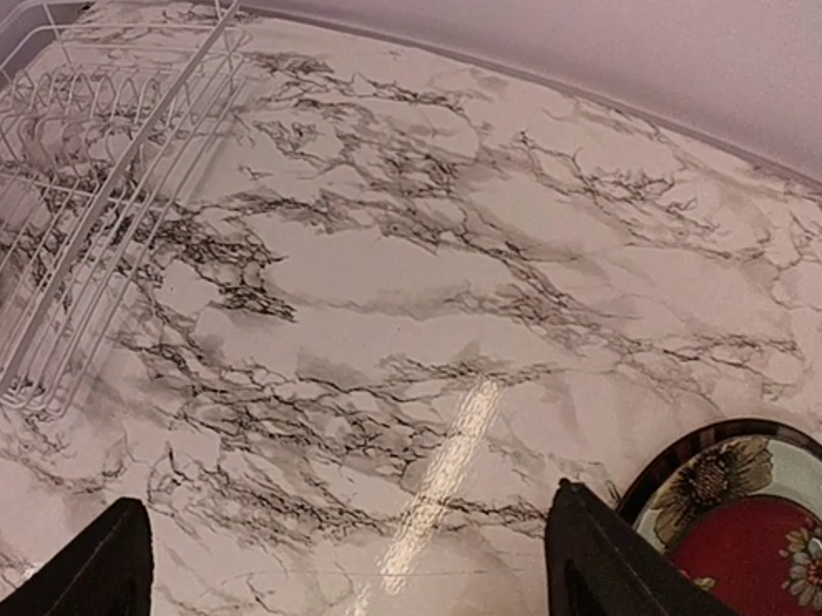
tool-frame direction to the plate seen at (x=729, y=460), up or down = down
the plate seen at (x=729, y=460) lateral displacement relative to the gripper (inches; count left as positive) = -10.0
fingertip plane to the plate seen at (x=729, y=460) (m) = 0.138
